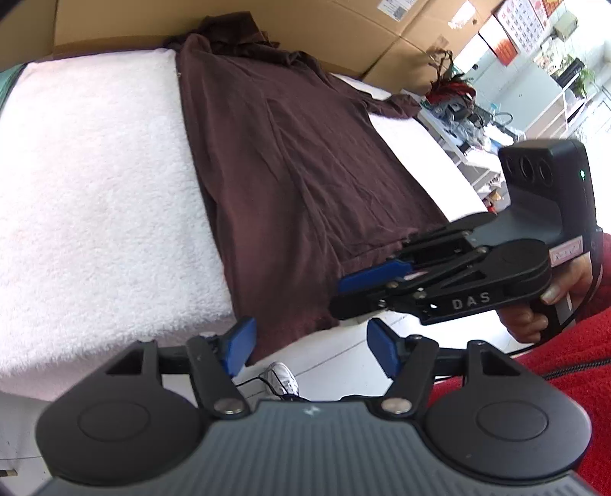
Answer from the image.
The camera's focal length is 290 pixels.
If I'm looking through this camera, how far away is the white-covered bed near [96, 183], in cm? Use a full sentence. The white-covered bed near [96, 183] appears at a camera distance of 17.9 cm.
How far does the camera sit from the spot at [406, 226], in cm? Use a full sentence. From where the picture was taken, the spot at [406, 226] is about 31.9 cm away.
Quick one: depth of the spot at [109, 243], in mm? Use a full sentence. The estimated depth of the spot at [109, 243] from the camera is 165 mm.
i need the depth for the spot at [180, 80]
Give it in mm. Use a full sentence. Relative to the camera, the spot at [180, 80] sits at a depth of 284 mm.
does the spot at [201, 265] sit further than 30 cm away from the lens no
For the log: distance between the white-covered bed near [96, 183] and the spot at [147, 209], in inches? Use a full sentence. The spot at [147, 209] lies at a distance from the white-covered bed near [96, 183] of about 2.2 in.
